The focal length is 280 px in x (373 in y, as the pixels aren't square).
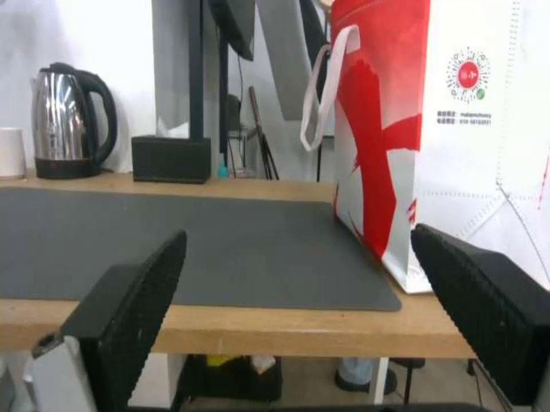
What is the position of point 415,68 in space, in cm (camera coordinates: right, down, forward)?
(14.9, -11.2, 29.7)

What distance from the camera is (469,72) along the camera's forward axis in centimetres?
28.9

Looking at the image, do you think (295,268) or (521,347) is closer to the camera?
(521,347)

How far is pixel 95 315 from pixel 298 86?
6.187 feet

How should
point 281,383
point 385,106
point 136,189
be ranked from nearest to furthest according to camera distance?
1. point 385,106
2. point 136,189
3. point 281,383

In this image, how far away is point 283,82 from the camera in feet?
6.517

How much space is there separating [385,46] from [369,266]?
213mm

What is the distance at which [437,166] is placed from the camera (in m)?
0.304

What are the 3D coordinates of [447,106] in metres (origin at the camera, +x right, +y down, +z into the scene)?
(0.182, -0.081, 0.295)

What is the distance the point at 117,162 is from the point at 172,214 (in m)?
0.487

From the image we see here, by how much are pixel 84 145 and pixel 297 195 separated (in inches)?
24.18

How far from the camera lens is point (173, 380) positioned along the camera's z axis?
3.658 feet

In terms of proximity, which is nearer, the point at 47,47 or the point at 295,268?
the point at 295,268

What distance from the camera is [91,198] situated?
2.033 feet

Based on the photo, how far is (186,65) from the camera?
107.7cm

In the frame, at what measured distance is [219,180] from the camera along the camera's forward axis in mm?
881

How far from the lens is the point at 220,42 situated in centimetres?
130.9

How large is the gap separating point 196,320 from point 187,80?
0.969 m

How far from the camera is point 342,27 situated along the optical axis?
1.179 feet

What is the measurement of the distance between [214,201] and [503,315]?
2.024 ft

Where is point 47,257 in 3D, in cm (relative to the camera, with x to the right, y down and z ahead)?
(-30.6, 5.1, 37.2)

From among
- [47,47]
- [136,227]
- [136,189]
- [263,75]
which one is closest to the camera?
[136,227]

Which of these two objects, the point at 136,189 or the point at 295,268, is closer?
the point at 295,268
